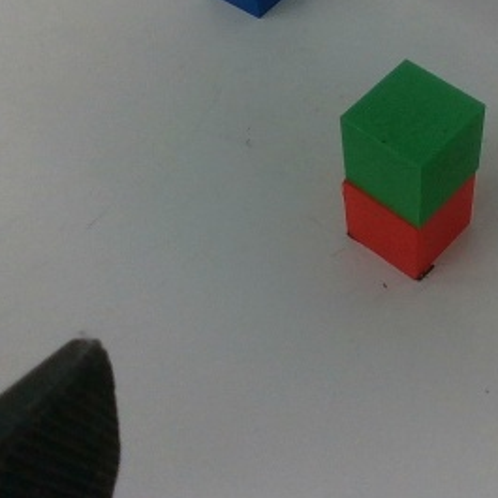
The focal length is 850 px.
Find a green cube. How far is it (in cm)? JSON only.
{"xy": [412, 124], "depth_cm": 39.7}
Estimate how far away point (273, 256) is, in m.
0.48
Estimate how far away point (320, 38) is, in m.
0.58
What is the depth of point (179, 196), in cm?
51.3
